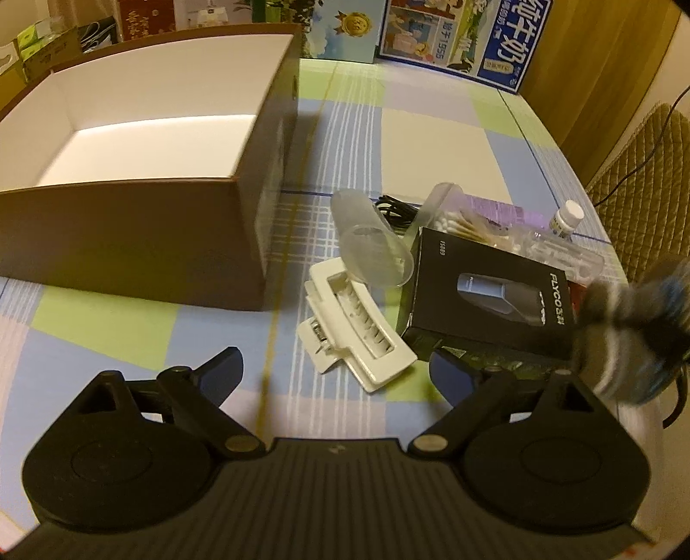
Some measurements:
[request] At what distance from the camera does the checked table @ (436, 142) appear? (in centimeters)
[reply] 34.1 centimeters
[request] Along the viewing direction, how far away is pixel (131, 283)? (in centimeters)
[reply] 18.4 centimeters
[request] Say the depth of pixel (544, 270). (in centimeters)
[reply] 20.1 centimeters
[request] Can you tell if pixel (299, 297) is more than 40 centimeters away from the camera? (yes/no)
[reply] no
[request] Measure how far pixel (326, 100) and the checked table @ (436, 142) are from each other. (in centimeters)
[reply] 14.8 centimeters
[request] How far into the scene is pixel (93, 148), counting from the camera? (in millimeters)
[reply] 293 millimeters
